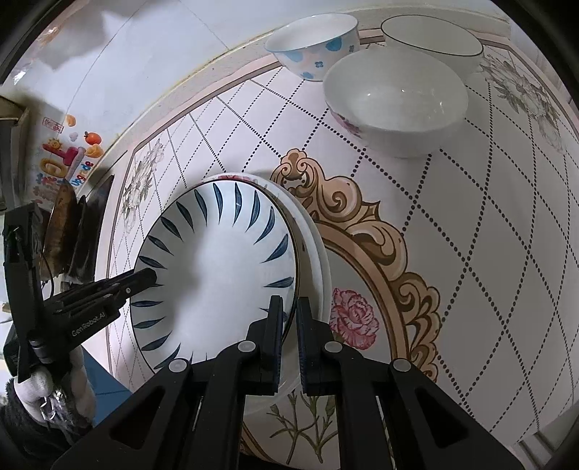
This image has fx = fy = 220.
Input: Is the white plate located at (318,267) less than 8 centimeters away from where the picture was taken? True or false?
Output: False
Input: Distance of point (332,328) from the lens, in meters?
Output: About 0.162 meters
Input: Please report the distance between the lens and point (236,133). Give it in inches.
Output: About 10.2 inches
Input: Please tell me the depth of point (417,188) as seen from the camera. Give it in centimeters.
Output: About 15.6 centimeters
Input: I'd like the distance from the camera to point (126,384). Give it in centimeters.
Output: About 26.7 centimeters
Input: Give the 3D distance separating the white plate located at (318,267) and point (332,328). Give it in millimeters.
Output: About 61 millimeters
